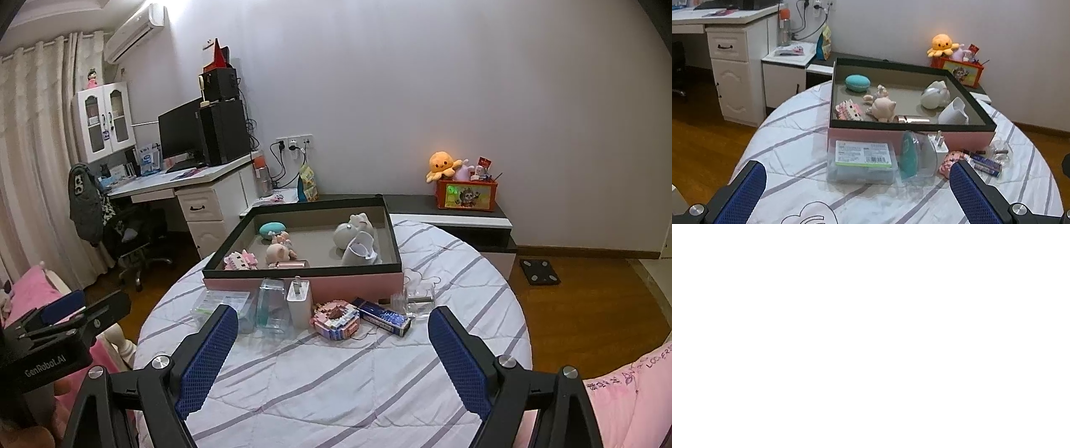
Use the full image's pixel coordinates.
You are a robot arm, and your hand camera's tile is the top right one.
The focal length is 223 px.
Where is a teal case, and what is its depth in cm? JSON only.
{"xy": [858, 82], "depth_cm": 45.3}
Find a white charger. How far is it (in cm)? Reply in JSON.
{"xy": [939, 151], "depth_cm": 27.5}
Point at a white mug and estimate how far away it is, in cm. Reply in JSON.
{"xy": [953, 112], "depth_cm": 35.1}
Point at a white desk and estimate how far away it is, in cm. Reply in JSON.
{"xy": [717, 19], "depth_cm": 100.0}
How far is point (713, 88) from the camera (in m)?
1.664
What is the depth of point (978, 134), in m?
0.318
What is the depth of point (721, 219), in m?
0.060
